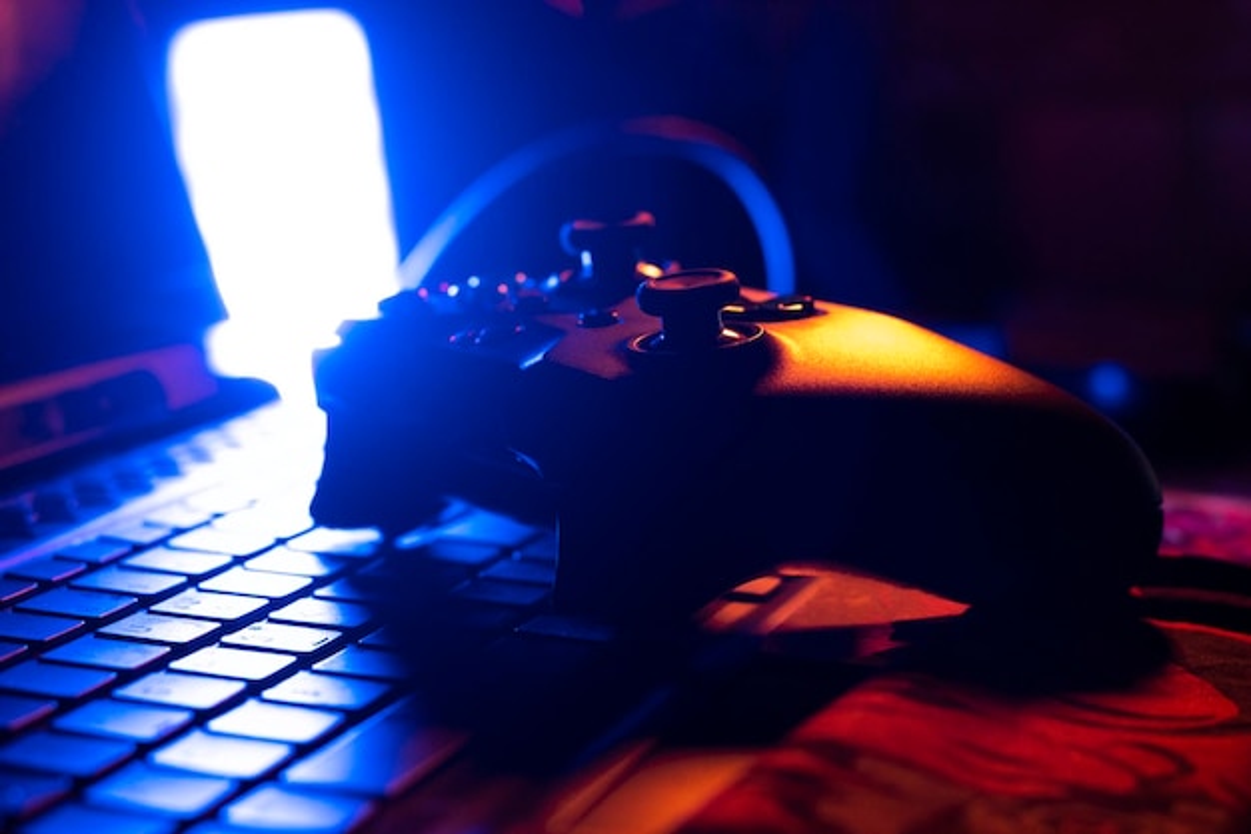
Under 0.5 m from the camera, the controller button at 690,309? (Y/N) Y
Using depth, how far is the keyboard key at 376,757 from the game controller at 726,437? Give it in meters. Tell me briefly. 0.068 m
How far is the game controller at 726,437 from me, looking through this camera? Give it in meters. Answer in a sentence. It's roughly 0.262 m from the lens.
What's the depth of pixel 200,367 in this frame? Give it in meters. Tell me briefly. Somewhere near 0.358 m.
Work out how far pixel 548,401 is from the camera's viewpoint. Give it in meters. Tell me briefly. Around 0.273 m.
